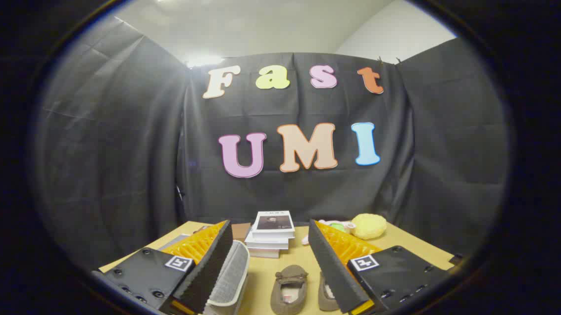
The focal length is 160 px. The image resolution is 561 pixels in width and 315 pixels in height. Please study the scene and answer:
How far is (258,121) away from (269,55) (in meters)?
0.658

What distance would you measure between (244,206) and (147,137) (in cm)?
84.5

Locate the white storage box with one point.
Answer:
(229, 280)

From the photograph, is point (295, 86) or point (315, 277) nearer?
point (315, 277)

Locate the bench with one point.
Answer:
(411, 245)

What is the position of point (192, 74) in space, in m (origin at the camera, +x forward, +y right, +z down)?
(1.065, -0.746, -0.824)

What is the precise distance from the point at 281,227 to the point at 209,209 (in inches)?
25.93

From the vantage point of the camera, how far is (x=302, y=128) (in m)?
0.993

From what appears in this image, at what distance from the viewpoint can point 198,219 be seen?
1008 millimetres

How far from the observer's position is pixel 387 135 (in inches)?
36.99

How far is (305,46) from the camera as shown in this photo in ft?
3.334

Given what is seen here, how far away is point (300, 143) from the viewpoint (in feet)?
3.253

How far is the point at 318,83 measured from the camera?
99.3cm

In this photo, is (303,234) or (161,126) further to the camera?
(161,126)

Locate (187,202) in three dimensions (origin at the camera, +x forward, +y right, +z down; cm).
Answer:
(101.6, -68.6, 38.0)

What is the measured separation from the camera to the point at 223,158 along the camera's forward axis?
1021 mm

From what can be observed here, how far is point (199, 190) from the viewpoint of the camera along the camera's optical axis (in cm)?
101.8

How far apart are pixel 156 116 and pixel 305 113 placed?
3.338ft

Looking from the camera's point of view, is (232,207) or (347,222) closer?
(347,222)
